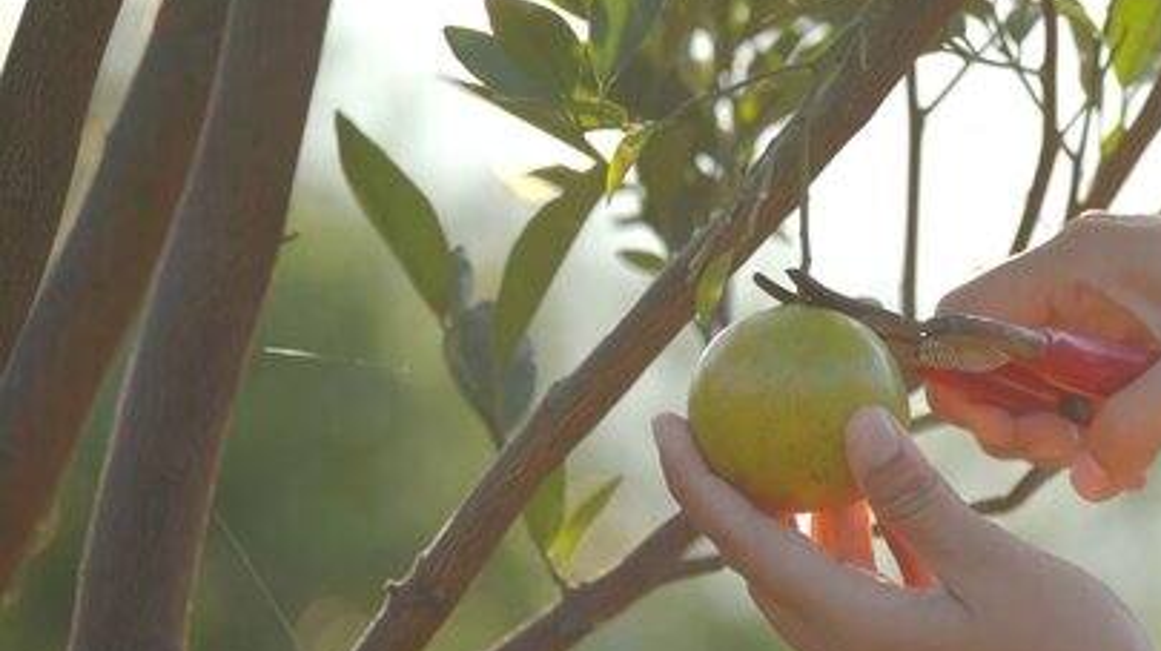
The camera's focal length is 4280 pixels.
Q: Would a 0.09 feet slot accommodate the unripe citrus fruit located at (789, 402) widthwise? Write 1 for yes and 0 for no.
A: 0
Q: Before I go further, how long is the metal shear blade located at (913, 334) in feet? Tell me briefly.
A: It measures roughly 0.3 feet.
